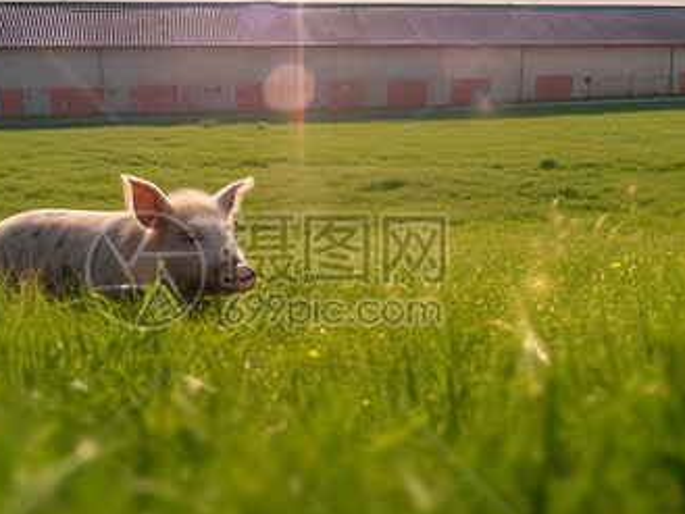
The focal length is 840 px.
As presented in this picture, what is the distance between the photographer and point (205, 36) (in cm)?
5724

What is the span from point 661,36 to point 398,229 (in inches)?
2283

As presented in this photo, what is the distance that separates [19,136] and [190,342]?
1482 inches

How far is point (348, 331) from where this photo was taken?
4.83 meters

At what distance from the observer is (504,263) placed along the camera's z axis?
944cm

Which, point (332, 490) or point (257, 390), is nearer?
point (332, 490)

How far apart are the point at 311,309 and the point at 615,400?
4.11m

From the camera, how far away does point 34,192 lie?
2393 cm

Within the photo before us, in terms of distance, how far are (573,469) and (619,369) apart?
86 centimetres

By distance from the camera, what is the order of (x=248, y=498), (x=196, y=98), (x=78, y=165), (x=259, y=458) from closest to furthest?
(x=248, y=498), (x=259, y=458), (x=78, y=165), (x=196, y=98)

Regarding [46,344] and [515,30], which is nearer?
[46,344]

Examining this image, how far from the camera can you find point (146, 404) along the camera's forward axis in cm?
226

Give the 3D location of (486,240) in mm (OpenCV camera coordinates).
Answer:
(2516, -289, 15301)

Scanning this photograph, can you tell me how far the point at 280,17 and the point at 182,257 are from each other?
189 feet

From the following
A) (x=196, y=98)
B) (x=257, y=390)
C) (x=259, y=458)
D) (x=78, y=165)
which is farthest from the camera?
(x=196, y=98)

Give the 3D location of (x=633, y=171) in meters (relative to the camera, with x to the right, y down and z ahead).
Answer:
(9.51, -2.80, 28.73)

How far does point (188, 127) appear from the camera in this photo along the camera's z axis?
41.7m

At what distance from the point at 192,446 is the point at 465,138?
3710 cm

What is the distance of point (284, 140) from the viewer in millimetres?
35876

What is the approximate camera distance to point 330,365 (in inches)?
153

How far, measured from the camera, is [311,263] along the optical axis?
367 inches

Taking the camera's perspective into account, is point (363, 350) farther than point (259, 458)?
Yes

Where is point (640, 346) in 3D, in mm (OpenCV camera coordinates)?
(952, 292, 2808)
